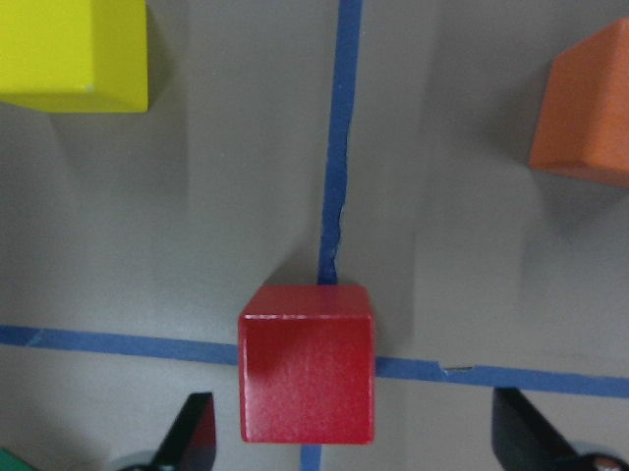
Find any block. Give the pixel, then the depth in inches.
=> (307, 364), 7 inches
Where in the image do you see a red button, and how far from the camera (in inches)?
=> I'd need a view that shows the red button, and this one doesn't.
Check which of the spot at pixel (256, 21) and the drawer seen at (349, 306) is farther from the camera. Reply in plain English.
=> I can't tell, because I don't see any drawer.
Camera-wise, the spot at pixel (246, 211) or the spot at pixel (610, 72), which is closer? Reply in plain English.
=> The spot at pixel (610, 72) is the nearer one.
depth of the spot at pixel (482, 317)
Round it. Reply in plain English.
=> 8 inches from the camera.
